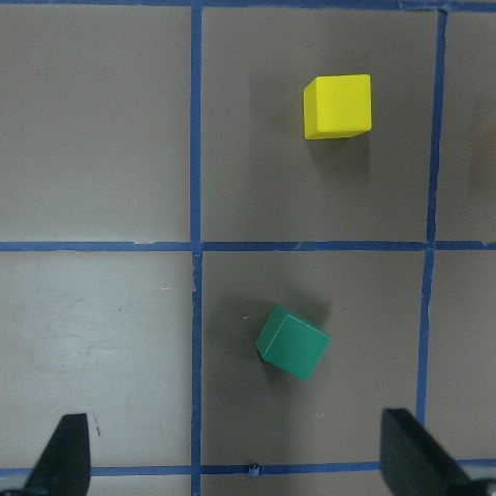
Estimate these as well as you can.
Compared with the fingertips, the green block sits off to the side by 76 mm to the right.
